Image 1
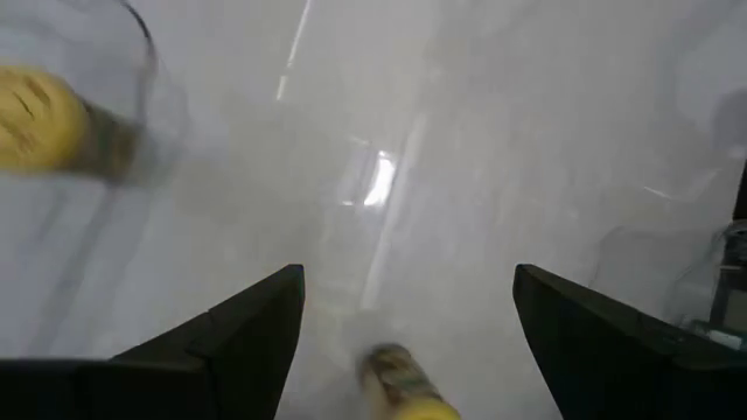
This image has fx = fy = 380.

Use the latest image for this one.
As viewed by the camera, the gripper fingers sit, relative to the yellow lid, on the right.
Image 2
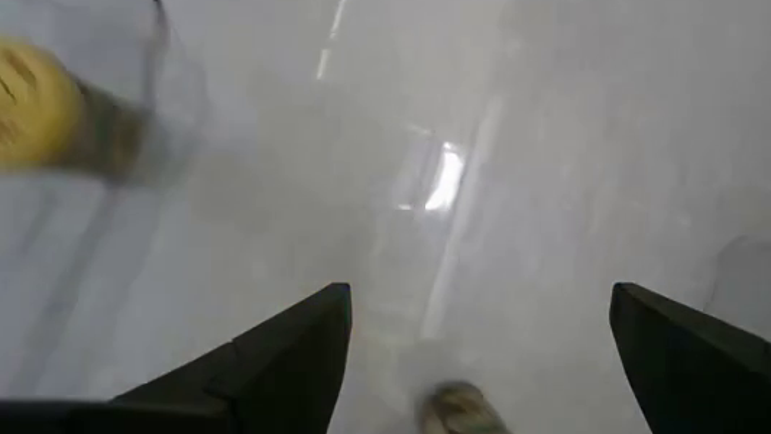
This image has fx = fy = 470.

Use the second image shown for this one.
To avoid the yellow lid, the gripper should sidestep right.
